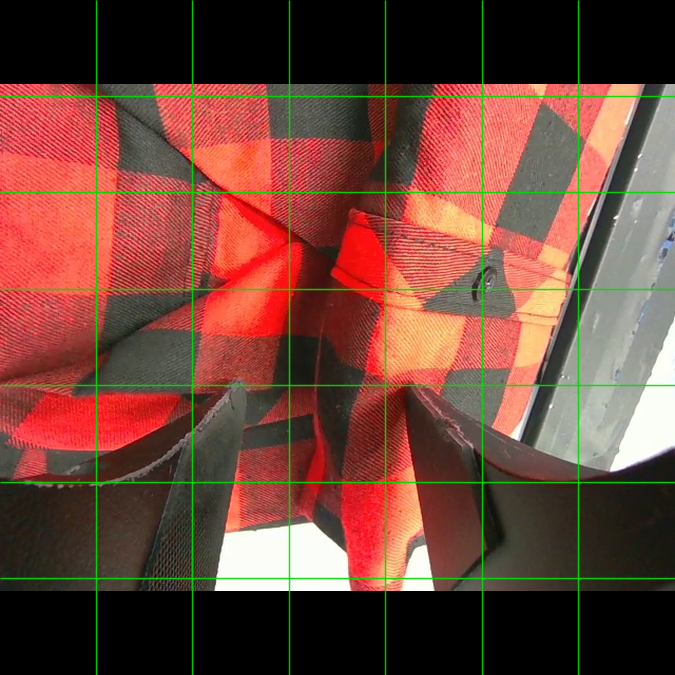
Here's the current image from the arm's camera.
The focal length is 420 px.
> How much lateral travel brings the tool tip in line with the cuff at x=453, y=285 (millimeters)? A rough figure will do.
42 millimetres right
